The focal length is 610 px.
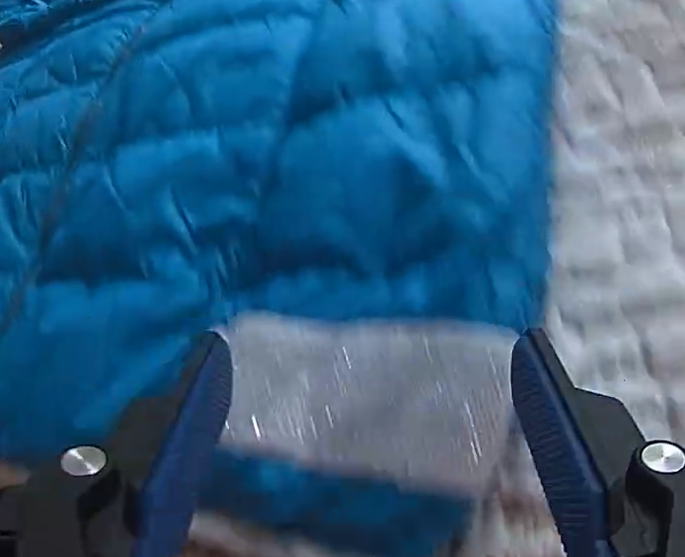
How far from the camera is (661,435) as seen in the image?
140 millimetres

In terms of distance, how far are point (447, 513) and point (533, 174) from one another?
3.74 inches

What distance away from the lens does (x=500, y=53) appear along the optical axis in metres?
0.18

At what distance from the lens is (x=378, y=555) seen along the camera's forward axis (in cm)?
14.1

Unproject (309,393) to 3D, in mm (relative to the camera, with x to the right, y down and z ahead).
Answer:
(-9, 30, 157)

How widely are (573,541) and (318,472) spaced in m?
0.08

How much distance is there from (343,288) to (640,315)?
0.09 m

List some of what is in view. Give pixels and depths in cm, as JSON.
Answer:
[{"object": "jacket", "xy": [271, 125], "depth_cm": 22.1}]

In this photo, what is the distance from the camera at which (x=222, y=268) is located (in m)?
0.20

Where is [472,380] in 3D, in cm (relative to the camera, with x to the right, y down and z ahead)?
(3.0, 2.4, 13.9)

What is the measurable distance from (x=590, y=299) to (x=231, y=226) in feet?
0.40

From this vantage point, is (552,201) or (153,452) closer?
(153,452)

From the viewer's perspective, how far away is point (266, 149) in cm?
21.7

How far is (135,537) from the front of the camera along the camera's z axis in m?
0.07

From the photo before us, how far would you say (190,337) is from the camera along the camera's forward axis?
0.20 meters

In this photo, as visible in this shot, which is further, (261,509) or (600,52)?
(600,52)

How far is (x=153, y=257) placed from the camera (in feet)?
0.71
